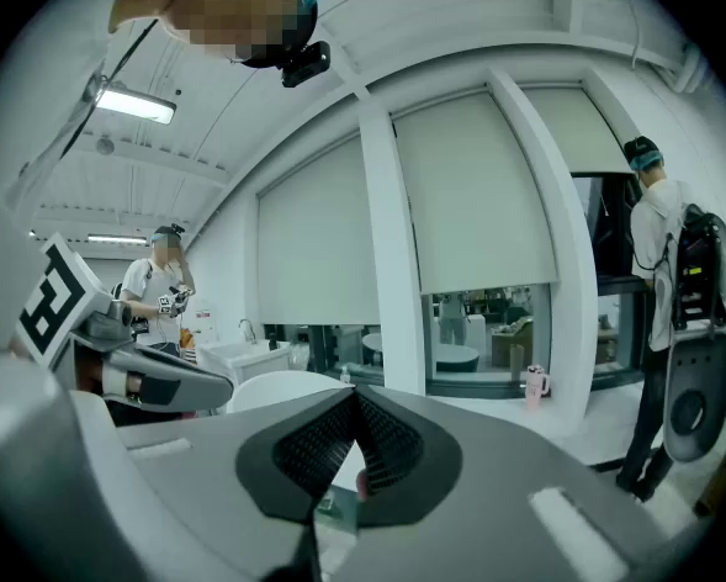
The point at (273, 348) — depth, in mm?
1359
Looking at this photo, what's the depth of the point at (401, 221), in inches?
39.4
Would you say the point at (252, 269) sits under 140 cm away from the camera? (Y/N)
N
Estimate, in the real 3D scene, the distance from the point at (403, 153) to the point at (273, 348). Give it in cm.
175.5
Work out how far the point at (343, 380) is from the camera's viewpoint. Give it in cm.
122.6
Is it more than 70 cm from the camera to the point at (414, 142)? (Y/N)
Y
